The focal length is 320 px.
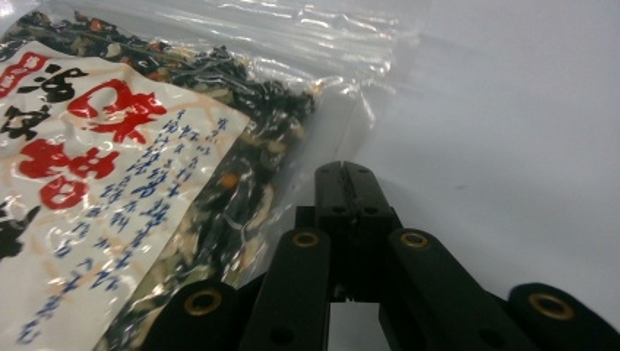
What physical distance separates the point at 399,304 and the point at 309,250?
0.073ft

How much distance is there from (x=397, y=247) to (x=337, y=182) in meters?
0.028

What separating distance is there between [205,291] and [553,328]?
2.29 inches

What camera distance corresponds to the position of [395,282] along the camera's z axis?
6.7 cm

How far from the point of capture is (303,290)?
0.056 m

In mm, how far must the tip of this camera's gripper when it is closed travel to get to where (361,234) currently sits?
38

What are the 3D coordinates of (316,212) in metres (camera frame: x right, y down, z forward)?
(0.002, 0.009, 0.079)

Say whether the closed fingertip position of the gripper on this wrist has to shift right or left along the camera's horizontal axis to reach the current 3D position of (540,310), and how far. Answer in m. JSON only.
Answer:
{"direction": "right", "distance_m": 0.031}

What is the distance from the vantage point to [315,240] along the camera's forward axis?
0.072 m

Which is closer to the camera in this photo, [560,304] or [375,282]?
[560,304]

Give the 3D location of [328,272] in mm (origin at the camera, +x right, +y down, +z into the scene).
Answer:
(4, 18, 60)

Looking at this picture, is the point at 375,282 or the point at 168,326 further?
the point at 375,282

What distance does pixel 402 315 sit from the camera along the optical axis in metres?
0.066

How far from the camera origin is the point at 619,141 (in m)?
0.147

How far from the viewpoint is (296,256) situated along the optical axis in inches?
2.57

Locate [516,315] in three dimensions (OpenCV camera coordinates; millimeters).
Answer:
(36, 24, 55)

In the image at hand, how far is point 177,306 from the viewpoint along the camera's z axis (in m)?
0.054

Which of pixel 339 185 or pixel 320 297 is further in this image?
pixel 339 185

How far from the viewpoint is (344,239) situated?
0.076 m

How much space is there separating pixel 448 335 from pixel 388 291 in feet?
0.084

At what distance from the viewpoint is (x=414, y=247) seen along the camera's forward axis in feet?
0.224

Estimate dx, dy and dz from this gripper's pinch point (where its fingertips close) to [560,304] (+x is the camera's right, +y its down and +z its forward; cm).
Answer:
(3.6, 1.6, -5.7)
